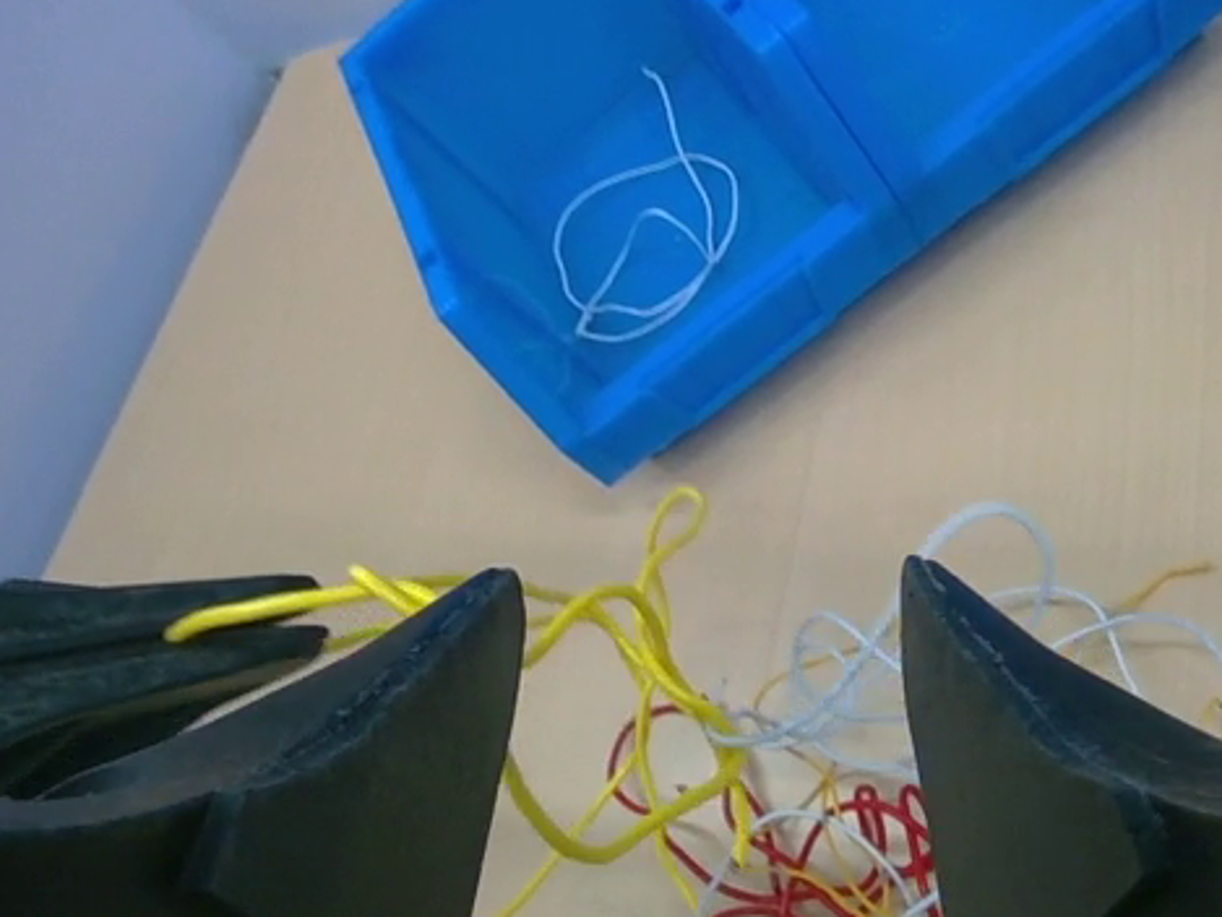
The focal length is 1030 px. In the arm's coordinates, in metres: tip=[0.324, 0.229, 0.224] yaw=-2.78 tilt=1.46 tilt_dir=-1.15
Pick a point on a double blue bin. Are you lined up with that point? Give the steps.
Double blue bin: at (881, 19)
Going straight down, the gripper lands at: (1051, 848)
Offset right in the image ≈ -0.011 m
Offset up in the image ≈ 0.362 m
Image right, in the arm's axes = (cos(yaw), sin(yaw)) = (cos(-2.78), sin(-2.78)) = (-0.935, -0.354)
Image up, in the arm's axes = (-sin(yaw), cos(yaw)) = (0.354, -0.935)
Move = offset right × image right + offset up × image up = -0.011 × (-0.935, -0.354) + 0.362 × (0.354, -0.935) = (0.138, -0.335) m
New position = tip + move = (0.324, 0.229) + (0.138, -0.335) = (0.462, -0.106) m
Length of the move = √(0.138² + (-0.335)²) = 0.362 m
Lined up (within 0.02 m)? 0.362 ≥ 0.02, so no
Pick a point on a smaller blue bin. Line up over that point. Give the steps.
Smaller blue bin: at (506, 97)
Going straight down, the gripper lands at: (1051, 848)
Offset right in the image ≈ -0.190 m
Offset up in the image ≈ 0.360 m
Image right, in the arm's axes = (cos(yaw), sin(yaw)) = (cos(-2.78), sin(-2.78)) = (-0.935, -0.354)
Image up, in the arm's axes = (-sin(yaw), cos(yaw)) = (0.354, -0.935)
Move = offset right × image right + offset up × image up = -0.190 × (-0.935, -0.354) + 0.360 × (0.354, -0.935) = (0.305, -0.269) m
New position = tip + move = (0.324, 0.229) + (0.305, -0.269) = (0.629, -0.040) m
Length of the move = √(0.305² + (-0.269)²) = 0.407 m
Already lined up (within 0.02 m)? 0.407 ≥ 0.02, so no
